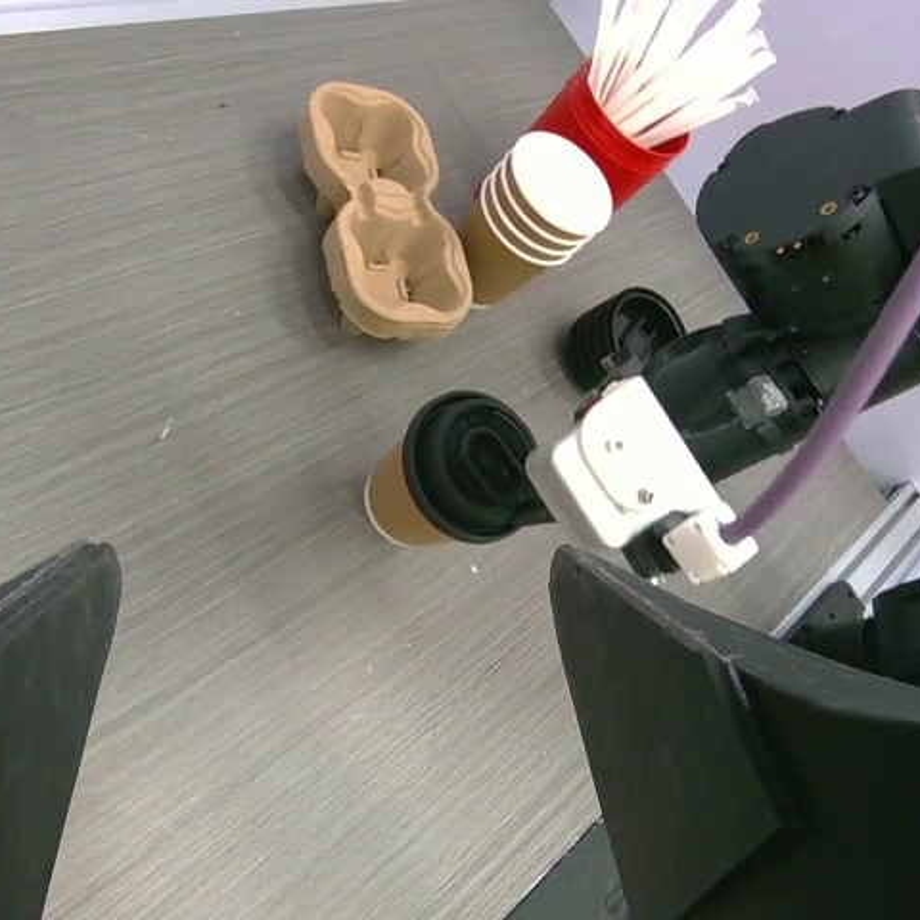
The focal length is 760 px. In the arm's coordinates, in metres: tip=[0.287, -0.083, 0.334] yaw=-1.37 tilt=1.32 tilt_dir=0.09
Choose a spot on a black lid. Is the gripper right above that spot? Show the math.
Black lid: at (468, 445)
Where the gripper would land: (117, 714)
Gap right in the picture ≈ 0.157 m
Gap up in the picture ≈ 0.135 m
Picture right, in the arm's axes = (cos(yaw), sin(yaw)) = (cos(-1.37), sin(-1.37)) = (0.199, -0.980)
Picture up, in the arm's axes = (-sin(yaw), cos(yaw)) = (0.980, 0.199)
Move = gap right × picture right + gap up × picture up = 0.157 × (0.199, -0.980) + 0.135 × (0.980, 0.199) = (0.164, -0.127) m
New position = tip + move = (0.287, -0.083) + (0.164, -0.127) = (0.451, -0.210) m
Length of the move = √(0.164² + (-0.127)²) = 0.207 m
Lined up (within 0.02 m)? 0.207 ≥ 0.02, so no
